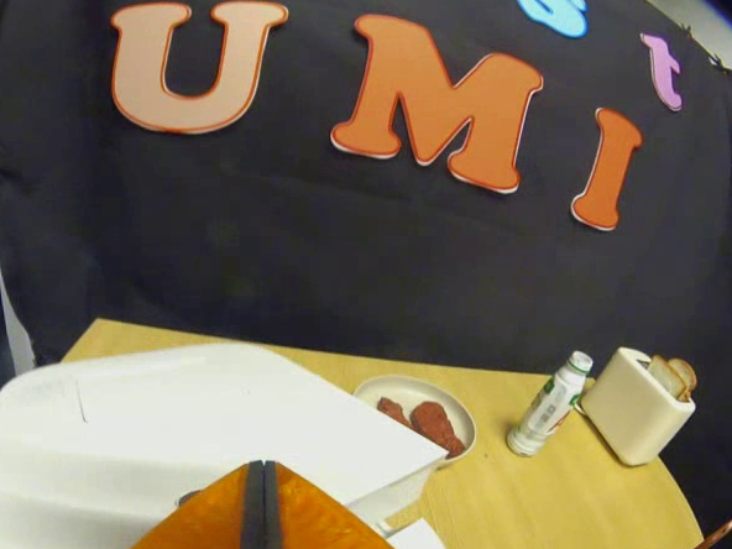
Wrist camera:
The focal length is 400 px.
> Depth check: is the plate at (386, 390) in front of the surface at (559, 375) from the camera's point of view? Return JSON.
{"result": false}
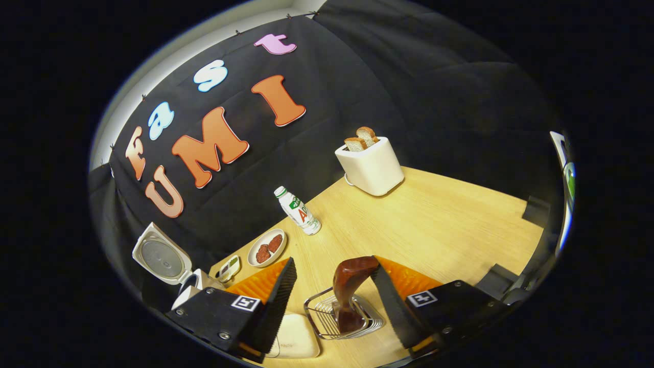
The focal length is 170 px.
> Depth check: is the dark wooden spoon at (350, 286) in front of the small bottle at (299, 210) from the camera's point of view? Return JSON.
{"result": true}
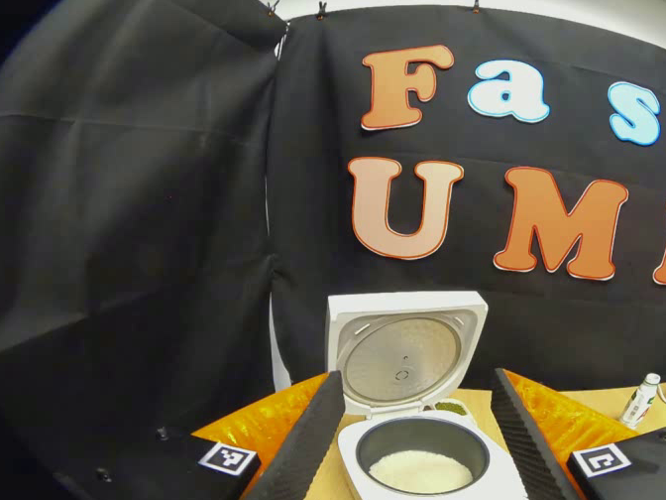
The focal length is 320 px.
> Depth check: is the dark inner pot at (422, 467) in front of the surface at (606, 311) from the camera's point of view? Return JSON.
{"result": true}
